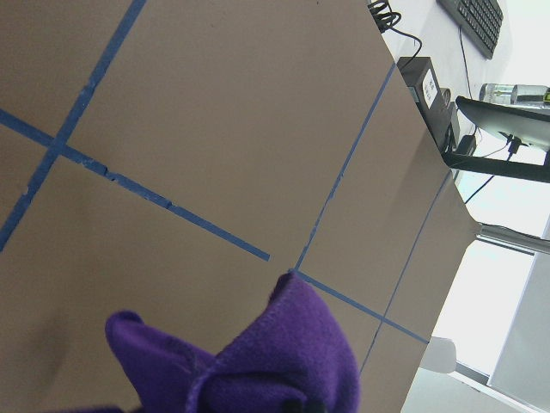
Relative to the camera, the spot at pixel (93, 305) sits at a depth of 39.9 centimeters.
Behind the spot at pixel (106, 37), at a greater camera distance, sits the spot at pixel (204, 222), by 12.9 centimeters.
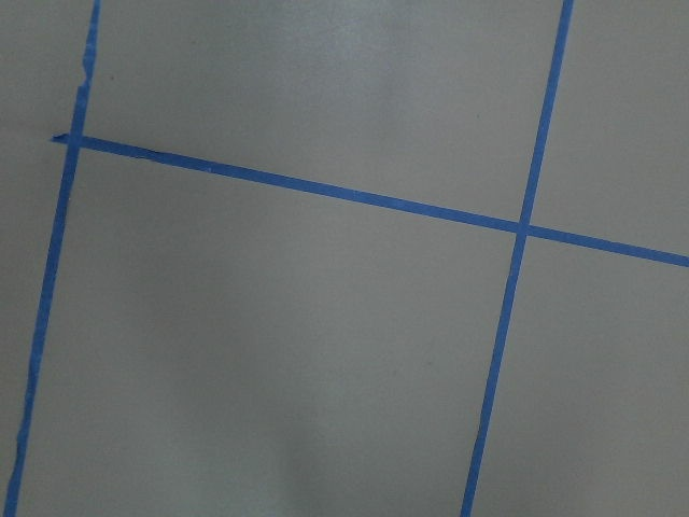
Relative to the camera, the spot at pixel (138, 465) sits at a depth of 43.3 centimeters.
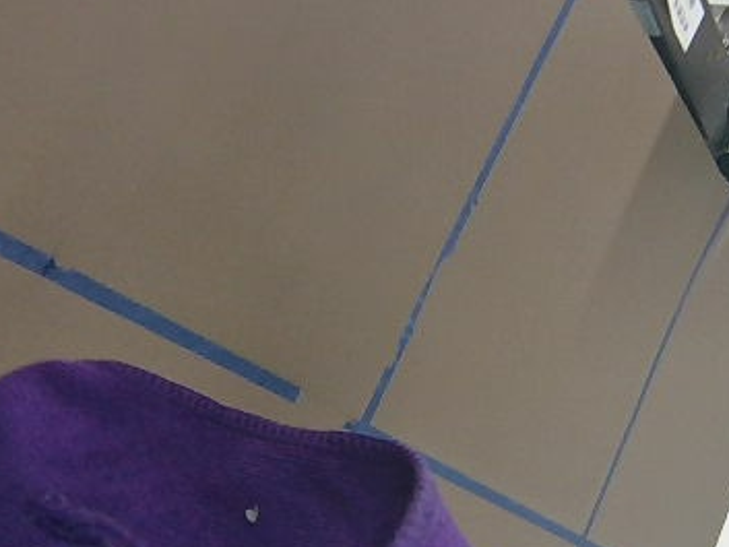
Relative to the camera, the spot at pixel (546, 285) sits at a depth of 78.1 centimeters.
